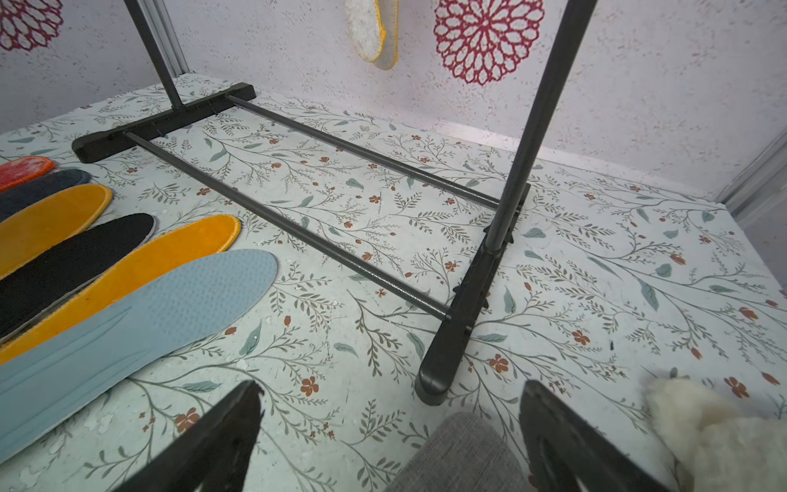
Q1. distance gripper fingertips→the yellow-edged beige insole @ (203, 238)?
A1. 32.2cm

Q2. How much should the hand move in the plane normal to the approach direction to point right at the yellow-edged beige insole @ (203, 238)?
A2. left: 22.3cm and down: 5.4cm

